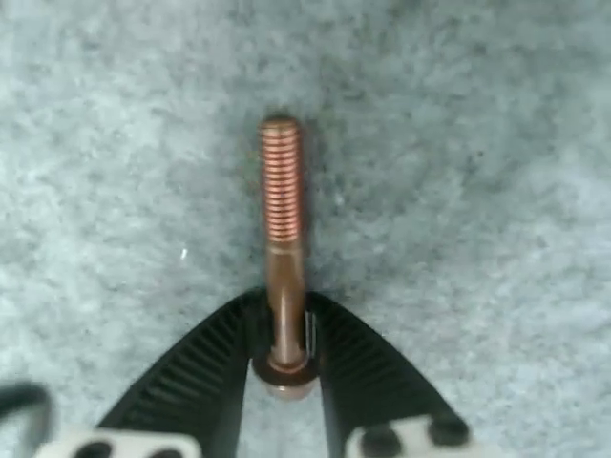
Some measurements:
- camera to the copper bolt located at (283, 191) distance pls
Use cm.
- 9.4 centimeters
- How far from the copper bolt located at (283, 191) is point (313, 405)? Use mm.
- 84 millimeters
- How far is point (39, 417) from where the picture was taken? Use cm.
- 14.9 centimeters
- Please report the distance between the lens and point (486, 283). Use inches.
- 4.6 inches
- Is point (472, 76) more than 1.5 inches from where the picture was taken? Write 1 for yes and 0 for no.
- 1
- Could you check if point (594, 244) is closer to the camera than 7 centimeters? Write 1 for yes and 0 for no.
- 0
